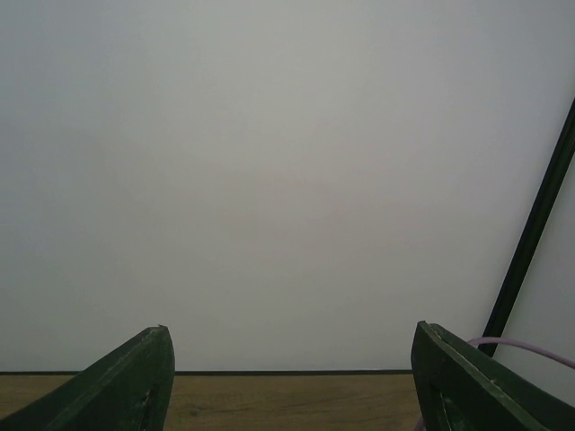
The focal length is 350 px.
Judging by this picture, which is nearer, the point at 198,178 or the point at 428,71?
the point at 198,178

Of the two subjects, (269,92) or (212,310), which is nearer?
(269,92)

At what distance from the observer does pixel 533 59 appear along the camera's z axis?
74.8 centimetres

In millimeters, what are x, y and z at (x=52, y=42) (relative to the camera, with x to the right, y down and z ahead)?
(-333, -246, 486)

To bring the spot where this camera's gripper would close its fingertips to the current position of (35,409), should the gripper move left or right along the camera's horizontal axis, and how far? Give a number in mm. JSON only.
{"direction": "left", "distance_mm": 41}

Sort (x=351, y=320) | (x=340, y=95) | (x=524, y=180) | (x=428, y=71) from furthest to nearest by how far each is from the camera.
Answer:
(x=524, y=180)
(x=351, y=320)
(x=428, y=71)
(x=340, y=95)

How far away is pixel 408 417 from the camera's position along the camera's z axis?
0.682m

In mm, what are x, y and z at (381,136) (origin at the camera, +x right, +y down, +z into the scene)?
(177, -160, 690)

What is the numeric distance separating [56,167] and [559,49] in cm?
101.3

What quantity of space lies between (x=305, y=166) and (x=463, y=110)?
36.4 centimetres

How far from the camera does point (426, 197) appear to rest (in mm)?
766

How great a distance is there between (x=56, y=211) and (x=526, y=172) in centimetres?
98.0

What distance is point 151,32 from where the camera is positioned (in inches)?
20.41

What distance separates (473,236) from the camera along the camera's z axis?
2.755 ft

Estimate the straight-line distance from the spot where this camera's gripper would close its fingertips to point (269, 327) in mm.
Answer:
660

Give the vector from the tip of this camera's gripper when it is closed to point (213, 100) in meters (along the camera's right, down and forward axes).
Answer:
(-0.127, -0.228, 0.477)

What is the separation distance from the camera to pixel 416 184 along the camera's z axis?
0.748m

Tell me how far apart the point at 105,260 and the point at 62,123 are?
226 mm

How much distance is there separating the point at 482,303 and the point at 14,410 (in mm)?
986

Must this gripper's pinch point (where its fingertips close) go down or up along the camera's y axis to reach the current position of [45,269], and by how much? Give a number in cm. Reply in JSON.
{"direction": "down", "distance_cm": 4.8}

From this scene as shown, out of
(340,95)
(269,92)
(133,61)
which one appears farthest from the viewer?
(340,95)

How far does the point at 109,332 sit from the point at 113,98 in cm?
40.1

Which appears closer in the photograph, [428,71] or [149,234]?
[149,234]

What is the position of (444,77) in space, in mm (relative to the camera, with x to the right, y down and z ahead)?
(305, -280, 695)

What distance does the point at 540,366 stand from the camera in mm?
823

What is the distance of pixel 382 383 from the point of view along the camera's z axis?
0.769 metres

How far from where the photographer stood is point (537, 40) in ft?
2.417
